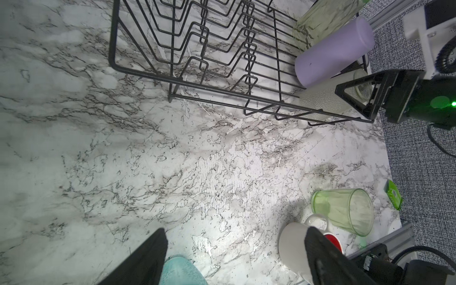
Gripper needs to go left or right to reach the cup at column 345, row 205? right
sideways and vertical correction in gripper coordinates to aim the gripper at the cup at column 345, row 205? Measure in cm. right 21.0 / down 13.8
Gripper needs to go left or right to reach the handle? right
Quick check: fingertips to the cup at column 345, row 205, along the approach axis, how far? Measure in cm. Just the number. 15.5
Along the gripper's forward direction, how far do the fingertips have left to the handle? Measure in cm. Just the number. 17.0
